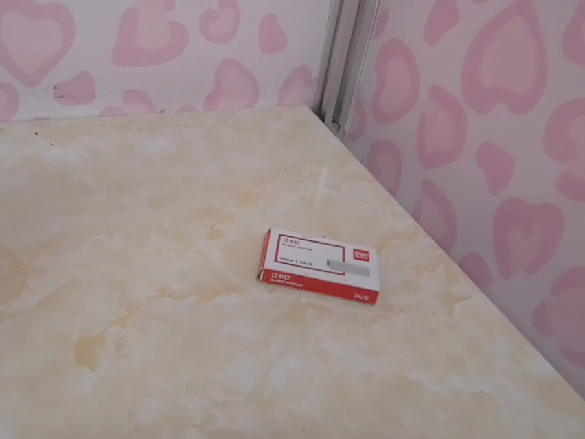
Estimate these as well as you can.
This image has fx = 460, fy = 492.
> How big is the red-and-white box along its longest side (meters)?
around 0.071 metres
